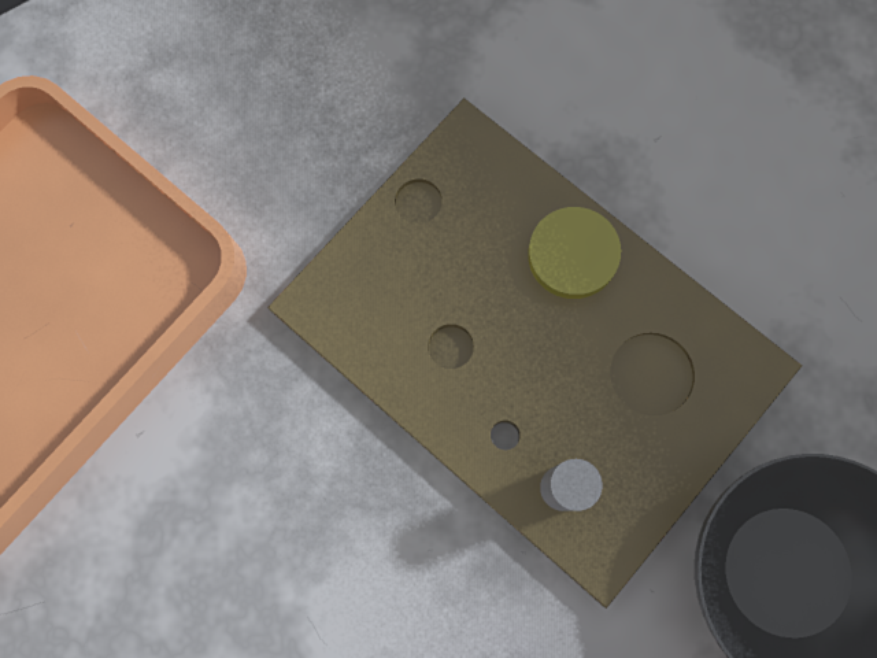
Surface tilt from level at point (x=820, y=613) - 0°
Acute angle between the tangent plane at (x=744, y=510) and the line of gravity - 47°
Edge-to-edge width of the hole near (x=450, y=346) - 2 centimetres
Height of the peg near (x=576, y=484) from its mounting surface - 4 centimetres
